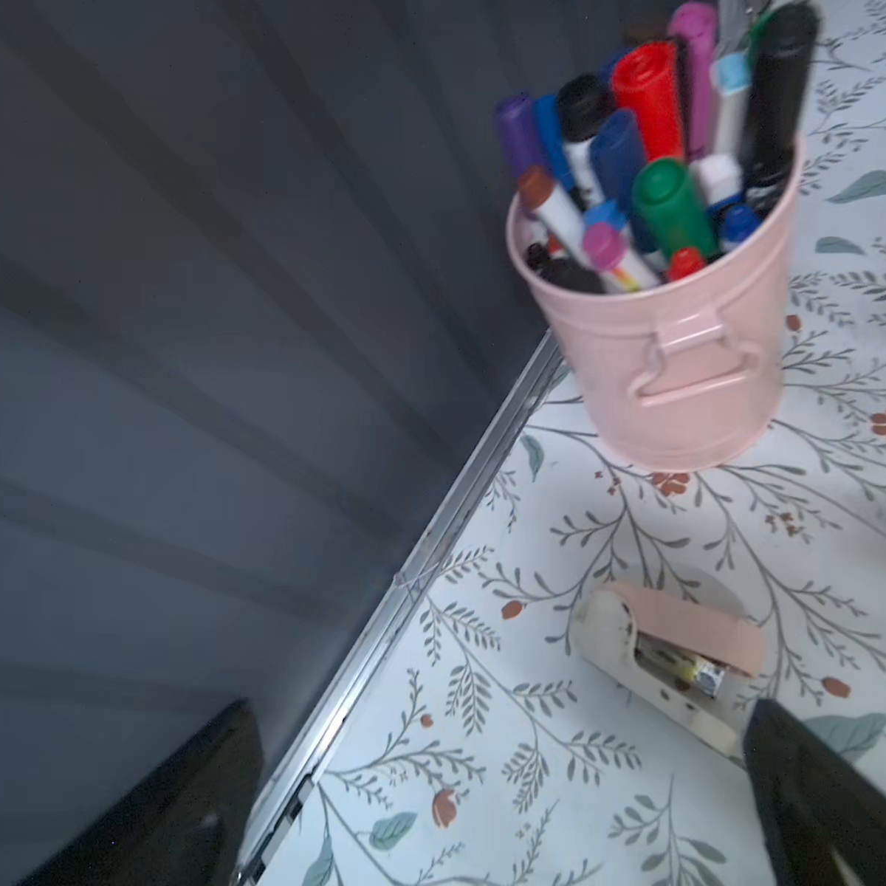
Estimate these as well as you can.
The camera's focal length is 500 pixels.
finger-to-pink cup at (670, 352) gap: 108 mm
